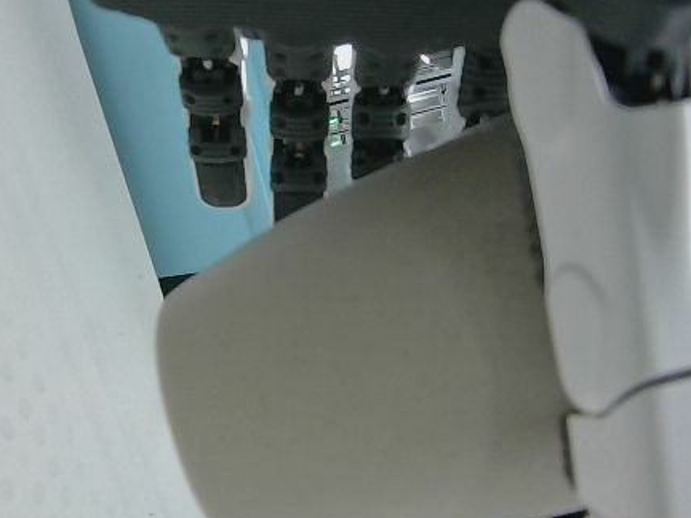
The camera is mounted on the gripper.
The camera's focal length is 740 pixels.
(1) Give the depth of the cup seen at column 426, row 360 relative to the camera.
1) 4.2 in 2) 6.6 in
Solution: 1)
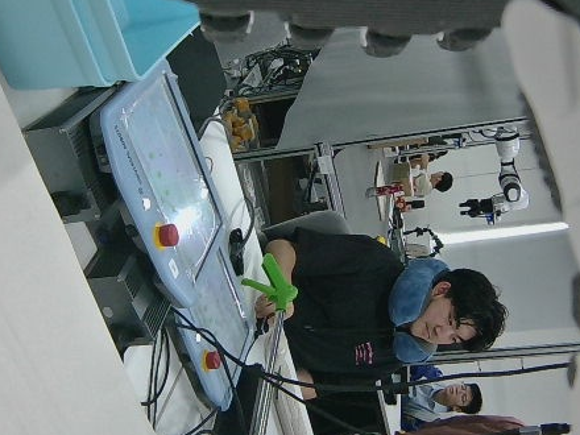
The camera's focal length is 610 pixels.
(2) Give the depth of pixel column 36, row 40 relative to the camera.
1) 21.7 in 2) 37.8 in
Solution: 1)
